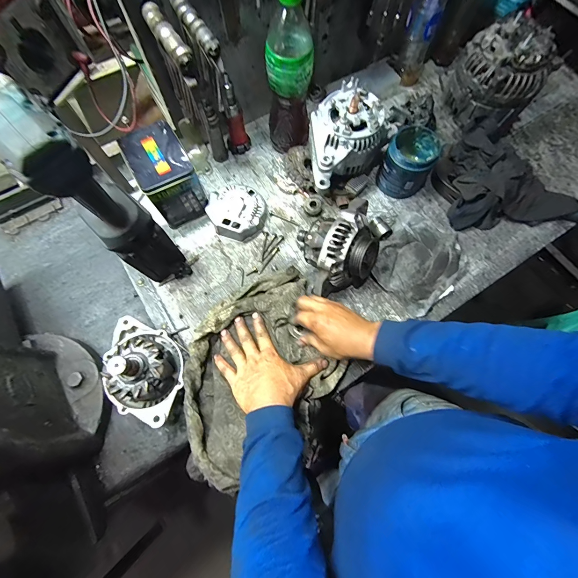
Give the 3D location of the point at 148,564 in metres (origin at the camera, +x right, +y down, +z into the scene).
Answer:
(-0.499, 0.981, 1.043)

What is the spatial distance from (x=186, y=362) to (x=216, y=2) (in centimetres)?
54.8

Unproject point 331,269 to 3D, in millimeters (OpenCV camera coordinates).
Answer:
(67, -31, 461)

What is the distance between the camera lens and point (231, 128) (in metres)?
0.588

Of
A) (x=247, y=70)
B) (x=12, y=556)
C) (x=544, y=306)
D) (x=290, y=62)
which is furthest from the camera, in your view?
(x=544, y=306)

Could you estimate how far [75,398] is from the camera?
18.85 inches

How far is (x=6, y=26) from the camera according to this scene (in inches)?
11.95

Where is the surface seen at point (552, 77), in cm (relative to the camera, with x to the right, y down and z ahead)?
(64.4, -51.7, 71.5)

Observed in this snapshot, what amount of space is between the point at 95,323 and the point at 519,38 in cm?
91.3

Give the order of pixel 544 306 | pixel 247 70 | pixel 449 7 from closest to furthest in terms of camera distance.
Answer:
pixel 247 70
pixel 449 7
pixel 544 306

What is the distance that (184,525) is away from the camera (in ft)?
3.764

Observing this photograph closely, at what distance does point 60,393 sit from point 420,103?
34.11 inches

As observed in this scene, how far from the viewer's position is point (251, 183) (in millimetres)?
617

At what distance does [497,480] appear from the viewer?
223mm

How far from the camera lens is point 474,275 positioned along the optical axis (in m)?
0.560

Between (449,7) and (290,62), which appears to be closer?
(290,62)

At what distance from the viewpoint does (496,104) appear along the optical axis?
550 mm

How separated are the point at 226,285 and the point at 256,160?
29.2 cm

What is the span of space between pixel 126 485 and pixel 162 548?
0.908 m

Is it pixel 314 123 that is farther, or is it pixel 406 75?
pixel 406 75

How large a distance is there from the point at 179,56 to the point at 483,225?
595 millimetres

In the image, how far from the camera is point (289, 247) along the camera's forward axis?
0.575 meters

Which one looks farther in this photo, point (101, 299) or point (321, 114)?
point (101, 299)
